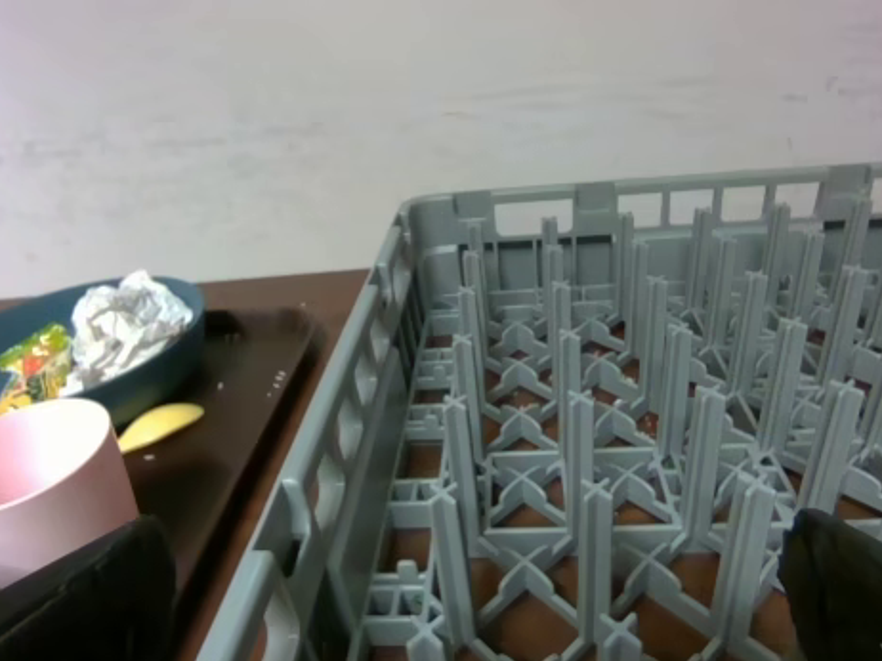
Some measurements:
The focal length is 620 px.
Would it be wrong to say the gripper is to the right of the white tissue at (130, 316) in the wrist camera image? no
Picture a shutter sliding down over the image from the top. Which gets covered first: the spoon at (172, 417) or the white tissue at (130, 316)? the white tissue
